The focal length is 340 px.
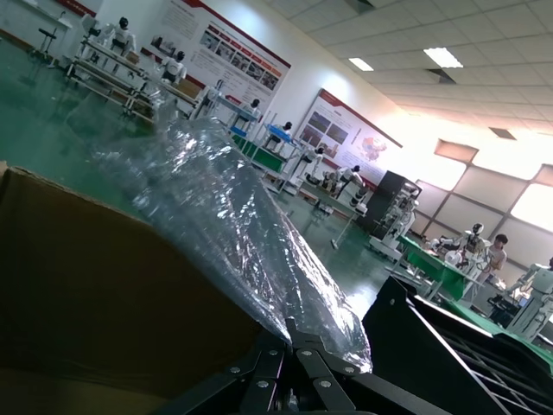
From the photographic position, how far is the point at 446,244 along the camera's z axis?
5.945 meters

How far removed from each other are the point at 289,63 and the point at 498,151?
488.1cm

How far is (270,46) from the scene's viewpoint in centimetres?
723.1

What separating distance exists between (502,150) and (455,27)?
11.901 ft

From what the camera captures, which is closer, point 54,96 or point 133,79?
point 54,96

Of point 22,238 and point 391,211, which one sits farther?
point 391,211

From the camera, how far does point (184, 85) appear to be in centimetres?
648.4

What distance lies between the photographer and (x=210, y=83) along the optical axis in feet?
23.317

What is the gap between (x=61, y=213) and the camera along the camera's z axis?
0.239 meters

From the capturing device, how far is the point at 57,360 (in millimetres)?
276

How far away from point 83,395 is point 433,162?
28.820ft

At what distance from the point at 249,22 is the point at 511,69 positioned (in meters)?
4.889

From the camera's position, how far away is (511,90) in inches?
212.71

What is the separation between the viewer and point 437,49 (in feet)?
17.803

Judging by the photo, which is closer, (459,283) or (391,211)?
(459,283)

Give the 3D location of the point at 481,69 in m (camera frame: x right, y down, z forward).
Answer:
(3.289, -2.161, 5.319)

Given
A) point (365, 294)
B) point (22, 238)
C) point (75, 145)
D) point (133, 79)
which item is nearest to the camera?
point (22, 238)

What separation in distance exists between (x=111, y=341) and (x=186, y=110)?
260.97 inches

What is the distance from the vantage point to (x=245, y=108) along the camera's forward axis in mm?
6848

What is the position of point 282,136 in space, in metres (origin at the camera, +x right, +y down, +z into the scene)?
(0.157, -1.377, 6.708)

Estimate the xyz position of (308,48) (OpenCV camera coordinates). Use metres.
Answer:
(0.745, -3.457, 7.435)

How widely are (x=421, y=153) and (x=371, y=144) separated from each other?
1.335 metres

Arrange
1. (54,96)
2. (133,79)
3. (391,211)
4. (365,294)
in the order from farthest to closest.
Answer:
1. (391,211)
2. (133,79)
3. (54,96)
4. (365,294)
